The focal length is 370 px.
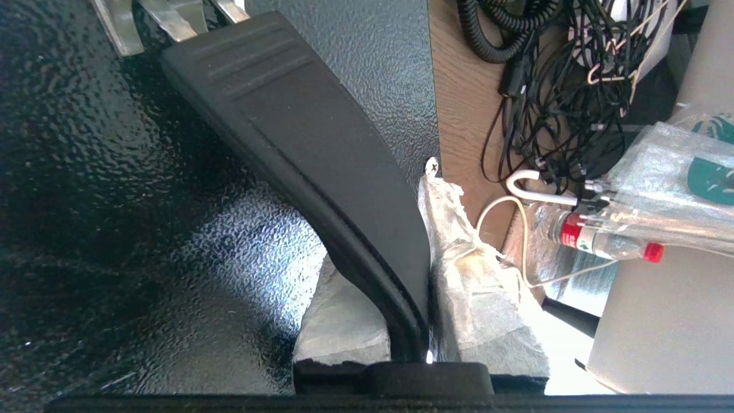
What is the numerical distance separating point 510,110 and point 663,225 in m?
0.317

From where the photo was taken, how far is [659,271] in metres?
0.743

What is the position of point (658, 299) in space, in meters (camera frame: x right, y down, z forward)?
(0.570, 0.181, 0.729)

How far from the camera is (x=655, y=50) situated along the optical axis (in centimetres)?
89.7

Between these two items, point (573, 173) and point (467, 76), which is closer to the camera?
point (467, 76)

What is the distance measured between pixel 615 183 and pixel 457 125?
0.314m

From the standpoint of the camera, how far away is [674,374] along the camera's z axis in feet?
2.217

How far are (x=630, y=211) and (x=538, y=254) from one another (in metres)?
0.269

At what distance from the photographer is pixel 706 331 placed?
2.177ft

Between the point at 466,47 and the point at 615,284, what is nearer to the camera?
the point at 466,47

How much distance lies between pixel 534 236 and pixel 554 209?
0.243 feet

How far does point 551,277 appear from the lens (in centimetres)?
92.8

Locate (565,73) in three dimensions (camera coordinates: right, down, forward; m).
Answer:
(0.403, -0.278, 0.762)

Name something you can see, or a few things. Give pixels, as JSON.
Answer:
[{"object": "clear plastic bottle", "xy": [601, 234]}]

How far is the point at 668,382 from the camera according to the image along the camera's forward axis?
677 millimetres

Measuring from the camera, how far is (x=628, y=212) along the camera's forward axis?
0.619 m

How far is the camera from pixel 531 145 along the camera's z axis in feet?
2.492
